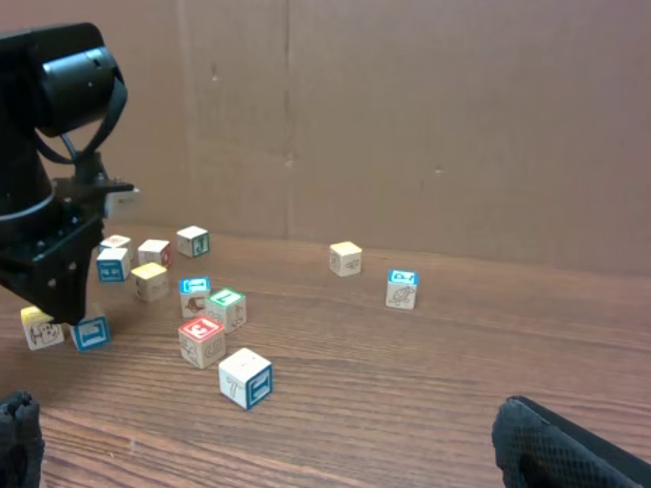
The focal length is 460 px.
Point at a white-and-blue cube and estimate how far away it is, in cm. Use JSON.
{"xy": [243, 377], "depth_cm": 34.3}
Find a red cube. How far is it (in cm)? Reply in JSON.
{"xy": [201, 337], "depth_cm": 39.1}
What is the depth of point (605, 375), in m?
0.38
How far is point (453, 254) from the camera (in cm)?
60.0
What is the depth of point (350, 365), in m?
0.40
